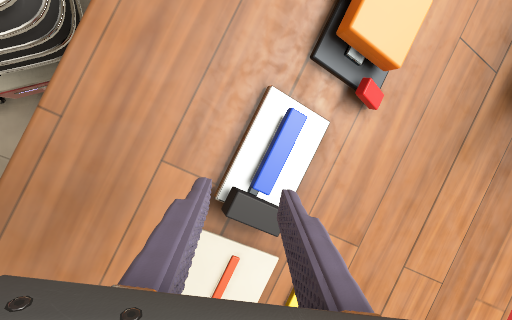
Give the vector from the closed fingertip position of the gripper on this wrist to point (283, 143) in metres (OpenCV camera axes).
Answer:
(0.047, -0.052, 0.197)

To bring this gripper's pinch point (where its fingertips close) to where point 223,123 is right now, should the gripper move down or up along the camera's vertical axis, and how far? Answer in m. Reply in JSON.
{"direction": "up", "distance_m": 0.083}

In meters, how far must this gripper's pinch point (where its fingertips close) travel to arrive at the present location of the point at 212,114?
0.231

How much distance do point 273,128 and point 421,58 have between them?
1.059 feet

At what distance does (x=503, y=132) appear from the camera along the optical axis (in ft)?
2.017

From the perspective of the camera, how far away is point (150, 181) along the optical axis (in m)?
0.395

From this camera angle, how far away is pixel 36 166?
34.9 centimetres

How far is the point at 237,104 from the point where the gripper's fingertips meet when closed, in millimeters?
241

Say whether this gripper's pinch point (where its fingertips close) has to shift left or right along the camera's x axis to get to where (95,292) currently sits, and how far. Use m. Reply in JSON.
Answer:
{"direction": "left", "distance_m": 0.031}

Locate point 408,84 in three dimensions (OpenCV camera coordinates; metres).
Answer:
(0.279, -0.138, 0.514)

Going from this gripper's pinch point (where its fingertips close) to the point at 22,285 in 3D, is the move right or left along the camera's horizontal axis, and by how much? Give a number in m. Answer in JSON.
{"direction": "left", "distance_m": 0.047}

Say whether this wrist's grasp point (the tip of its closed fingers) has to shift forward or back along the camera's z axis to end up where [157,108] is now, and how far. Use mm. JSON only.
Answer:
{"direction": "forward", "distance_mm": 178}

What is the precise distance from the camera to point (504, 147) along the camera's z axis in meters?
0.623

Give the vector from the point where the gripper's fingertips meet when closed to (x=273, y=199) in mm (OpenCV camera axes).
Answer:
(36, 34, 236)

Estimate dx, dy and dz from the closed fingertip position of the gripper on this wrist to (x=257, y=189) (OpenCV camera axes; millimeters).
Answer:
(10, 14, 195)

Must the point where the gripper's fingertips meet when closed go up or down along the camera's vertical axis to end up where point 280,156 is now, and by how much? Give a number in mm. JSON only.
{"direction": "up", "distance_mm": 34}

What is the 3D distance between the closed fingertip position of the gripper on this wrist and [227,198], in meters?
0.207

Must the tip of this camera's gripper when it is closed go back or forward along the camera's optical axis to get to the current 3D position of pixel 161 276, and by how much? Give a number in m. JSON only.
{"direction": "back", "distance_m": 0.114}

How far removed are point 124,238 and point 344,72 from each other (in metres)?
0.417

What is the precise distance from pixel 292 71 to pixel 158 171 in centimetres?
25.2
